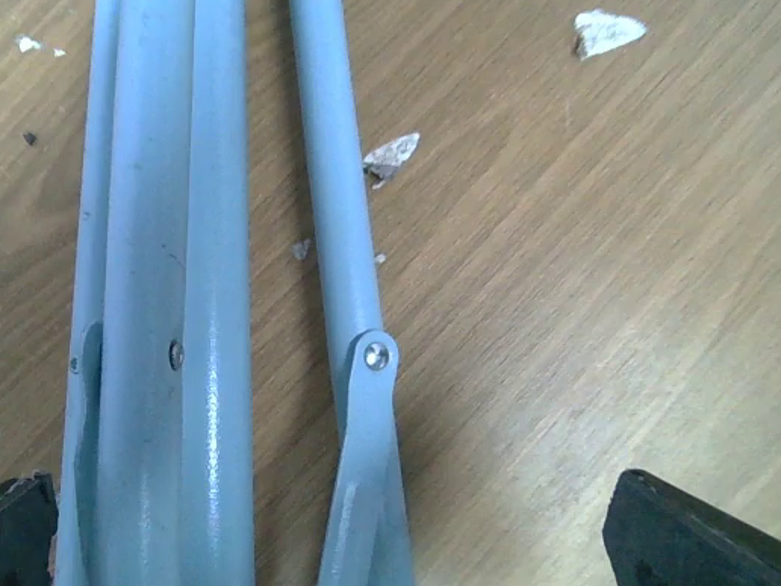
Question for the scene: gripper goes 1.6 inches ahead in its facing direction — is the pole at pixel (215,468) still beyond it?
no

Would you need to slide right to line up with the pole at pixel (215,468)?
no

